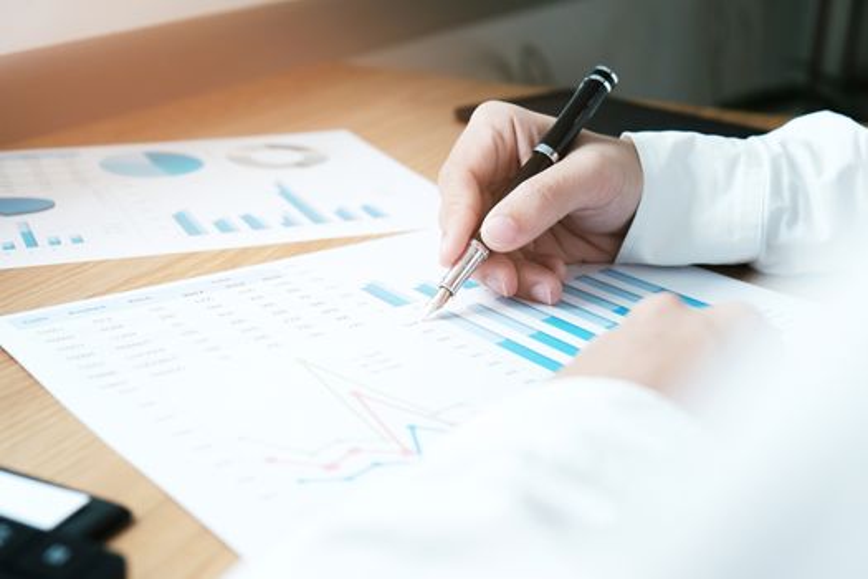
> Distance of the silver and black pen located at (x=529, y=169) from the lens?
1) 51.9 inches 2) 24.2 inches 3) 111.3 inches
2
